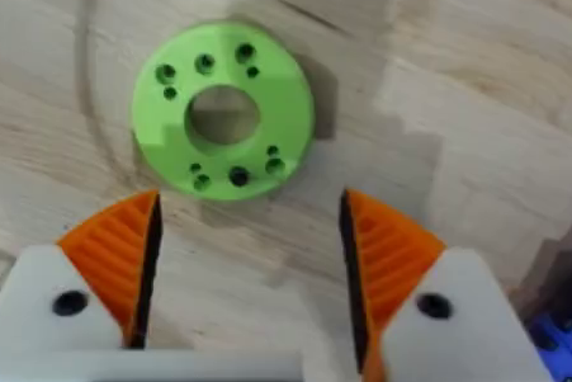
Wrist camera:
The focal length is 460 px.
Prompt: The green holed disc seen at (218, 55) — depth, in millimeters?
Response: 209 mm

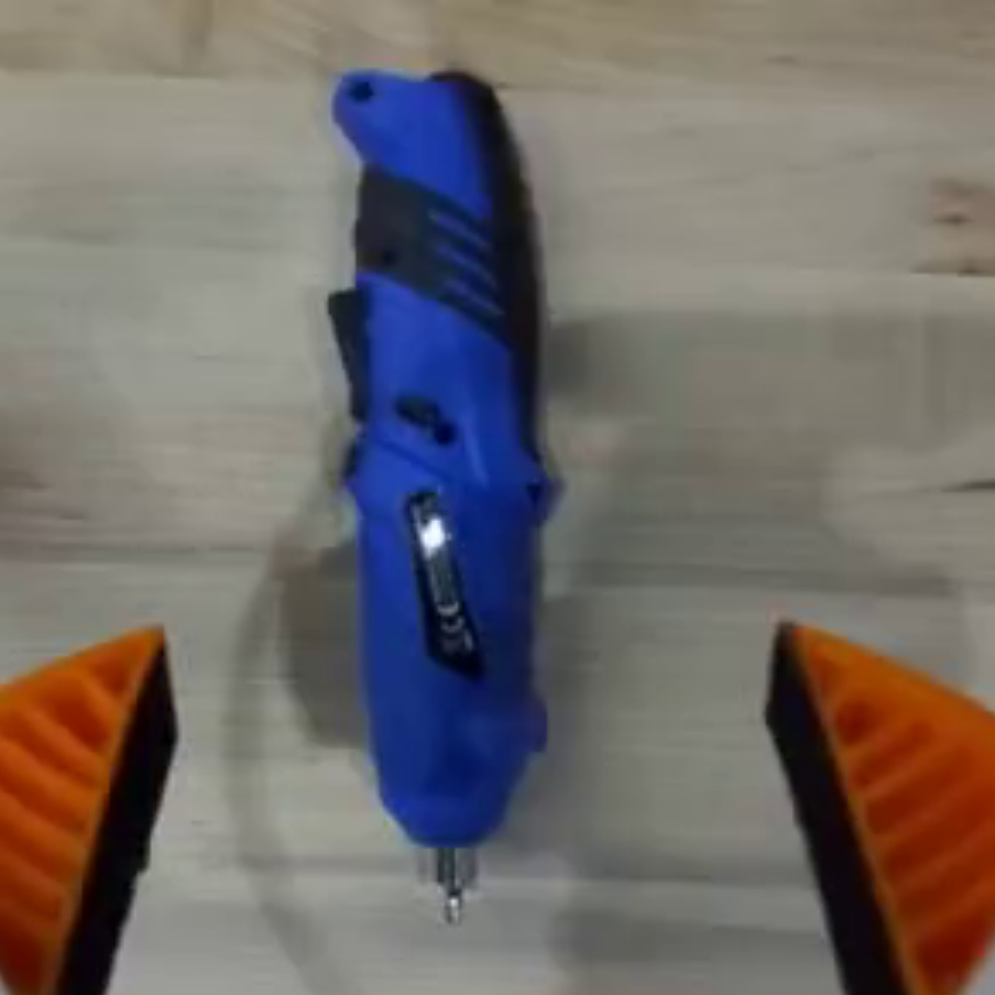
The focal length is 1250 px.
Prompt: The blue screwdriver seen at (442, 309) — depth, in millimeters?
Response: 316 mm

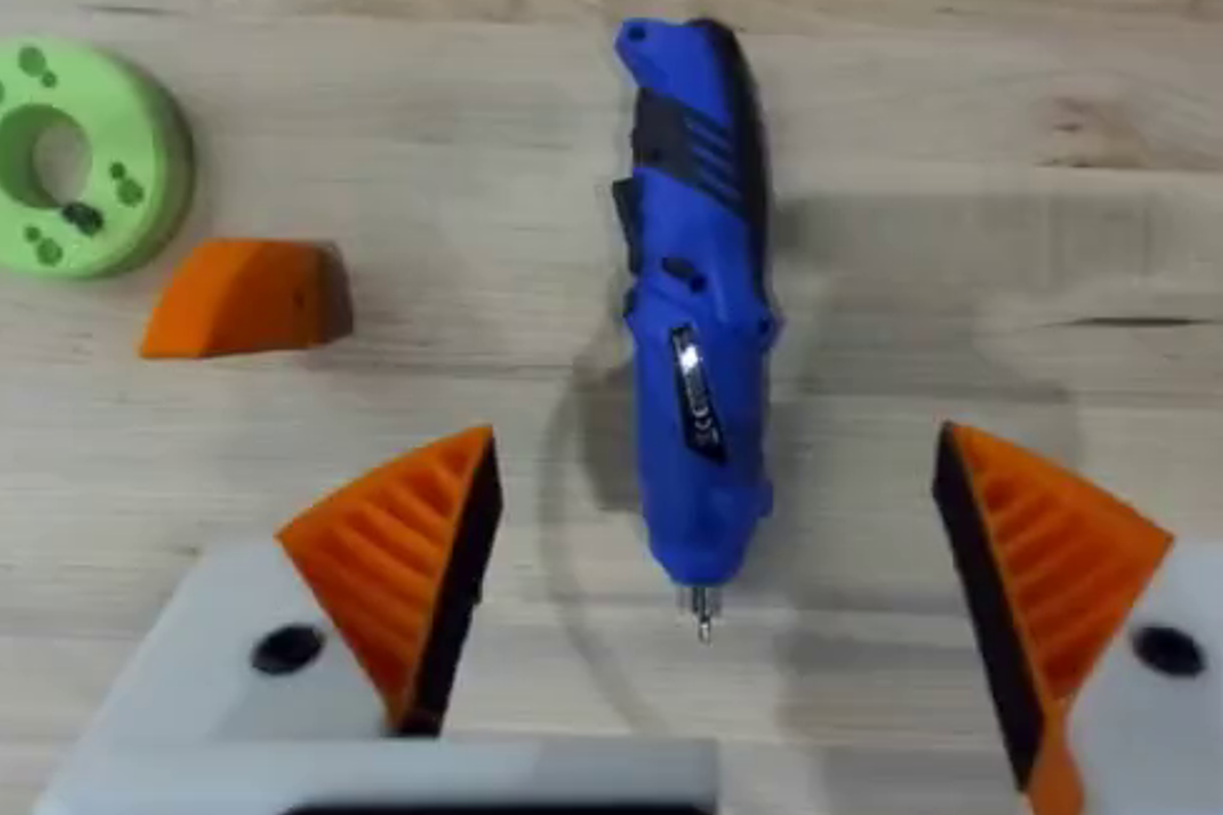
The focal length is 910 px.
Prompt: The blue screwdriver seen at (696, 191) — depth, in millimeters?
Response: 316 mm

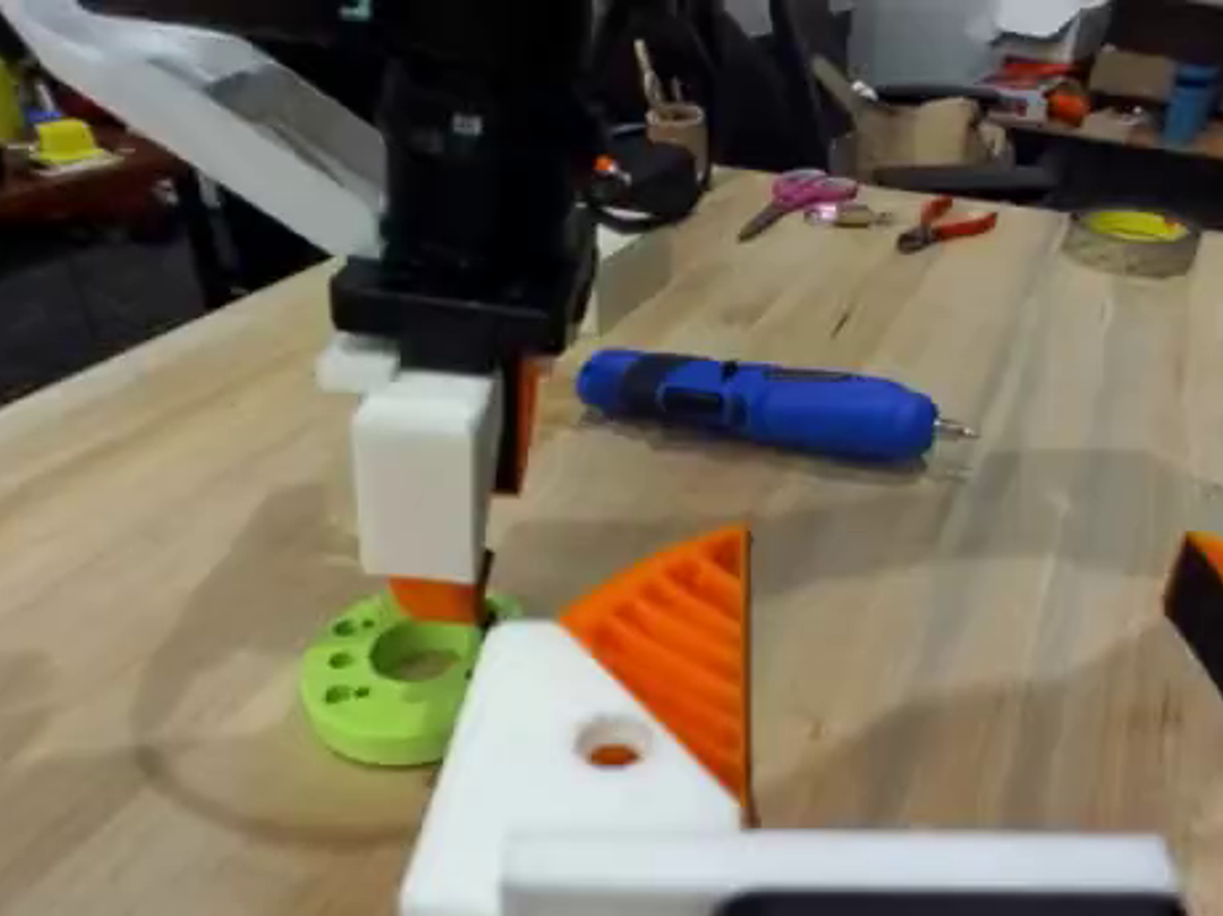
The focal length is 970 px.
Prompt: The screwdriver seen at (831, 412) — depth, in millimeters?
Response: 514 mm

